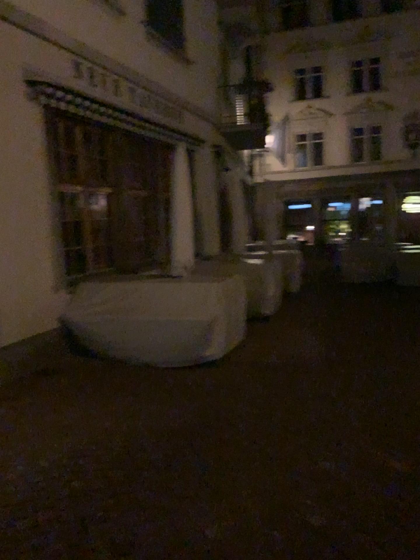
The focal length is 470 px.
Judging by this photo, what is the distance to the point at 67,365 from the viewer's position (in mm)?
4984

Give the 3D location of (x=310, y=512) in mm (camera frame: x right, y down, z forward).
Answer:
(559, 1311, 2584)

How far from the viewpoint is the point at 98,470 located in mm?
2936

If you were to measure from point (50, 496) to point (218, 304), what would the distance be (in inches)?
100

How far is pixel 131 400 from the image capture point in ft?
13.4

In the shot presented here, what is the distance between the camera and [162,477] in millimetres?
2871

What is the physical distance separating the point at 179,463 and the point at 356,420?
61.5 inches

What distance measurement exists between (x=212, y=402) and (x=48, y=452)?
142cm

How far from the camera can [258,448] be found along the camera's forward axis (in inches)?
128

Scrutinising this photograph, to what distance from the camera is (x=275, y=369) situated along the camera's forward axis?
194 inches

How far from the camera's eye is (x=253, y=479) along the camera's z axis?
2.88 m

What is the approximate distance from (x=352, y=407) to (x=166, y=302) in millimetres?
2102

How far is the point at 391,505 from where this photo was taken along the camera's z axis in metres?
2.67

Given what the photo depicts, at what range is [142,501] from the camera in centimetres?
263

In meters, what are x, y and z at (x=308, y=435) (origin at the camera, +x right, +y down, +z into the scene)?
(0.74, 1.20, 3.48)

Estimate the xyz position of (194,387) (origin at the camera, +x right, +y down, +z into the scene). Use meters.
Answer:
(-0.14, 1.07, 4.42)
